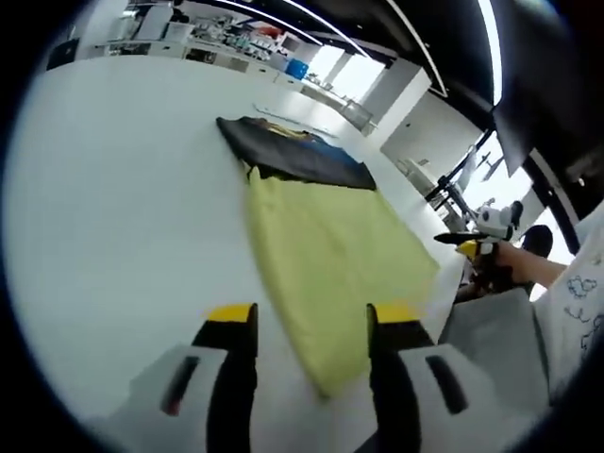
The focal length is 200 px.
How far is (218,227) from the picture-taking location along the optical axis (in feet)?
0.520

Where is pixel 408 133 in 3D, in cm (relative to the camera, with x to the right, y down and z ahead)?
(261.9, -233.2, 449.5)

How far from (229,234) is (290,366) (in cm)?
11.7

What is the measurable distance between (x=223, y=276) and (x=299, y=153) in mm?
261

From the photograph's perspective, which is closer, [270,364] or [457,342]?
[270,364]

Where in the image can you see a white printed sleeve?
(580, 302)

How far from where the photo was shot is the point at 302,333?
133mm

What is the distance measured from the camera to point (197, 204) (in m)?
0.161

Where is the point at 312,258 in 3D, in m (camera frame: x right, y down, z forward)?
(0.002, 0.037, 0.192)

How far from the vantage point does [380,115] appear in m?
3.803

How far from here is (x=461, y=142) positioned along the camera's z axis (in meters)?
3.557

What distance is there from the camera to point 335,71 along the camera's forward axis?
5120mm

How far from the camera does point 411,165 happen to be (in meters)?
2.265

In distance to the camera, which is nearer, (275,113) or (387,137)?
(275,113)

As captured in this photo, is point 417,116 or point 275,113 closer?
point 275,113

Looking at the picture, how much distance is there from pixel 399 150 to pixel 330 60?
3958mm

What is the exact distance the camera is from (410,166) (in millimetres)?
2274

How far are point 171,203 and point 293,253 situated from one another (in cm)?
12.2

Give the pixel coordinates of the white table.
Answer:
(113,189)
